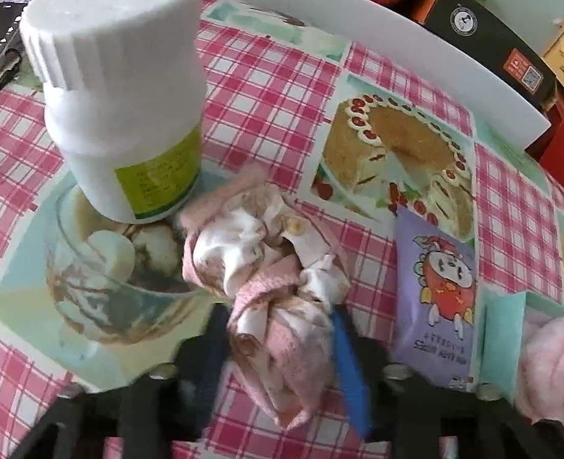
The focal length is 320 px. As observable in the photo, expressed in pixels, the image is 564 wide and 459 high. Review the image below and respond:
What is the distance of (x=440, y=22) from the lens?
0.744 ft

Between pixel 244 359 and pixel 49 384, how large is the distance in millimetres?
85

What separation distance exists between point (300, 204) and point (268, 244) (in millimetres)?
40

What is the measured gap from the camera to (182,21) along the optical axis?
6.1cm

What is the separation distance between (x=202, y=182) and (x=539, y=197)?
291 mm

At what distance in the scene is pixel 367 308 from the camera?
0.142 meters

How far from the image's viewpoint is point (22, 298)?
10.3 cm

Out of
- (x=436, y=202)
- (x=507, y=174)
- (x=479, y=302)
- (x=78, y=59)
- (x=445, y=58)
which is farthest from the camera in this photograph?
(x=445, y=58)

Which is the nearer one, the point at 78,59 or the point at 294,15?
the point at 78,59

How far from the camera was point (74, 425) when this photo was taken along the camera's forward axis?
0.052 meters

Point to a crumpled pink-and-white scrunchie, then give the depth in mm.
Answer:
(274, 286), 114 mm

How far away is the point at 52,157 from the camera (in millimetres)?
134

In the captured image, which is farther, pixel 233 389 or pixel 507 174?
pixel 507 174

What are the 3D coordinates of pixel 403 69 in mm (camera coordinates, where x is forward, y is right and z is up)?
(237, 107, 141)

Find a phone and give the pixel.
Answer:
(12, 5)

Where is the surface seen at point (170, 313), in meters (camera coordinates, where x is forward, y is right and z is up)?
(0.121, -0.046, -0.034)

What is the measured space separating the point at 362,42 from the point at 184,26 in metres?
0.271

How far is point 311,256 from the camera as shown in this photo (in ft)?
0.405

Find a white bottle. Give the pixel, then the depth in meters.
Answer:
[125,85], 0.064 meters

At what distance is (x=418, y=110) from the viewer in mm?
213
